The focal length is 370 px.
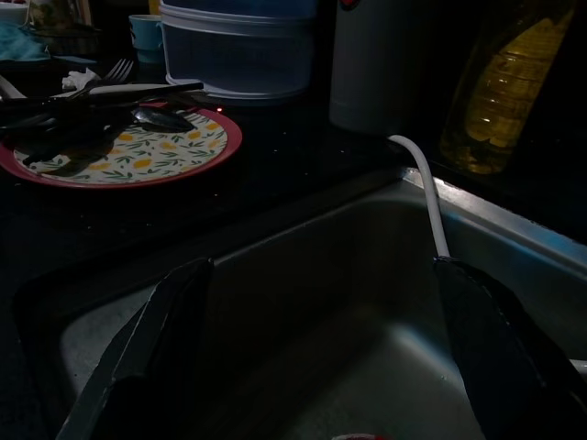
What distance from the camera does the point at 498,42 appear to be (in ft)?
1.241

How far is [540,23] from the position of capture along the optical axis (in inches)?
13.53

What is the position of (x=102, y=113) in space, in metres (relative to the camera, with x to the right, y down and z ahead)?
(-0.201, -0.103, 0.388)

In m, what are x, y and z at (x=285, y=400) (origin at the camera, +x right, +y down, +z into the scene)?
(-0.009, 0.205, 0.400)

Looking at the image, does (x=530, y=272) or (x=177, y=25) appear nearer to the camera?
(x=530, y=272)

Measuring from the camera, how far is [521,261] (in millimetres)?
357

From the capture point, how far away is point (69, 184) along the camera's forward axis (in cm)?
27.5

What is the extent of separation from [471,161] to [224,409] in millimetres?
378

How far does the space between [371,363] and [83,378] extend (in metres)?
0.341

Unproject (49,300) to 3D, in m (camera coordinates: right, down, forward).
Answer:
(-0.149, 0.054, 0.224)

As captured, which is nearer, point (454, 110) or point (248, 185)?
point (248, 185)

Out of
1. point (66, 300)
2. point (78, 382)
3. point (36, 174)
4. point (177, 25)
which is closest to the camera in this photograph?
point (78, 382)

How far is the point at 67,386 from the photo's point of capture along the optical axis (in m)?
0.190

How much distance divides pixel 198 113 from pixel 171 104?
0.114 feet

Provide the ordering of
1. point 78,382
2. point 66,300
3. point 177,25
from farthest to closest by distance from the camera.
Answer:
point 177,25
point 66,300
point 78,382

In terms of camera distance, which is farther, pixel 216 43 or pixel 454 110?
pixel 216 43

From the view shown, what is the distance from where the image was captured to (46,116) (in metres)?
0.340

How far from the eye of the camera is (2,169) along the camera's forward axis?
316 mm

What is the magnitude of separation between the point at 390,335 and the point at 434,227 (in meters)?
0.163

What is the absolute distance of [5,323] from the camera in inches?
7.53

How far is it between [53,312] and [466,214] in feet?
1.221

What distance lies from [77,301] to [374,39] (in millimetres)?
378

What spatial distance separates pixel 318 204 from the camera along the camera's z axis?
0.368 meters
